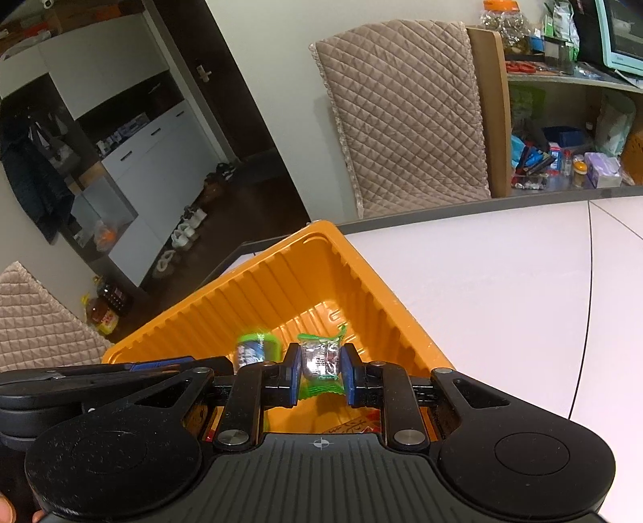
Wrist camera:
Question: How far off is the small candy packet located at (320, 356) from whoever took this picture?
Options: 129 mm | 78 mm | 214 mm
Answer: 129 mm

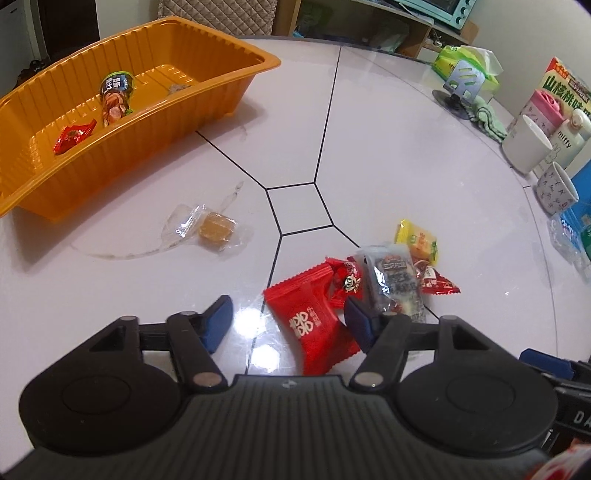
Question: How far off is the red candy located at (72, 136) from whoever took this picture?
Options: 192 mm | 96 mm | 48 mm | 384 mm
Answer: 192 mm

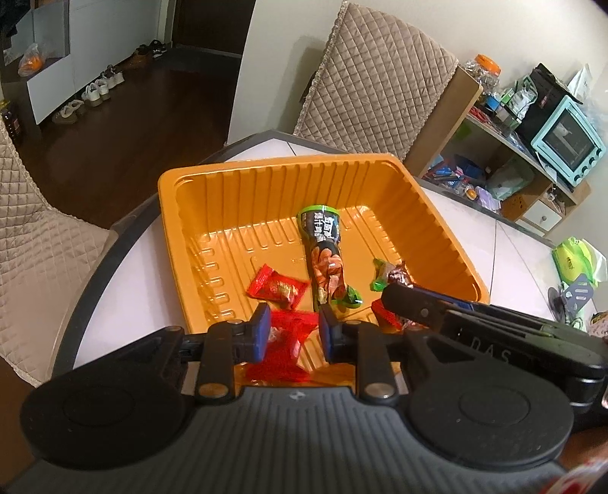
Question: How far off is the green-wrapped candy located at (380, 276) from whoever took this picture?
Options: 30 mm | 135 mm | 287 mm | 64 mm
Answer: 287 mm

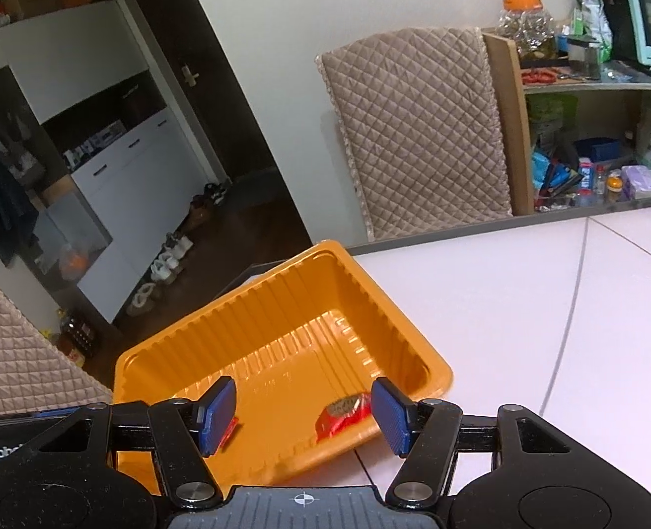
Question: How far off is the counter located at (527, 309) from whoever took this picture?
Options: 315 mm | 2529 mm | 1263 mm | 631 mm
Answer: 315 mm

